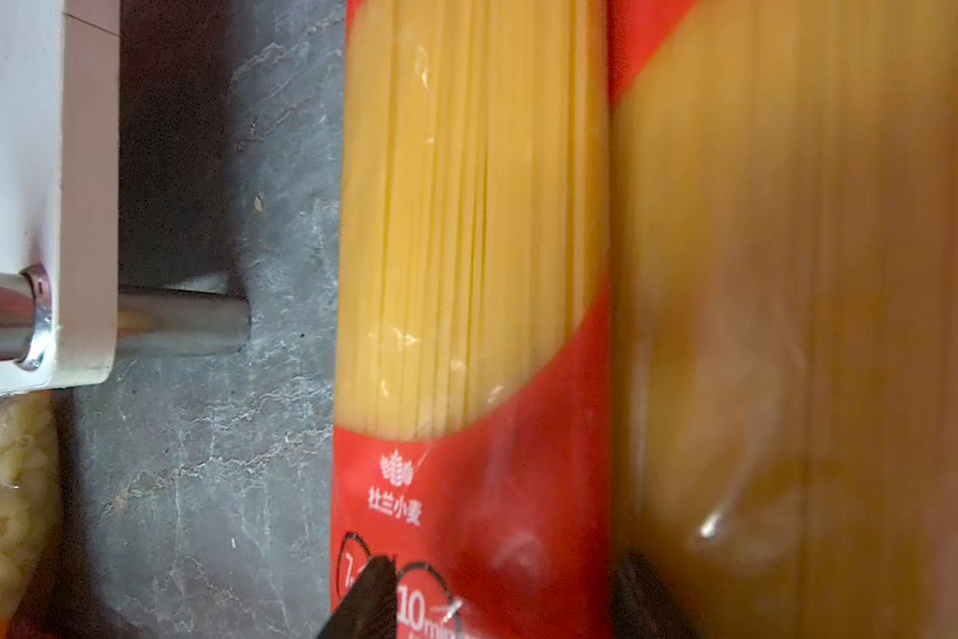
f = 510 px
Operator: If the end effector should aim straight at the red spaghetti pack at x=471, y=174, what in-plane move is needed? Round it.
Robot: Left: 0cm; up: 6cm.
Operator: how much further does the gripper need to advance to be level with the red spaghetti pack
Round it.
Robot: About 4cm.
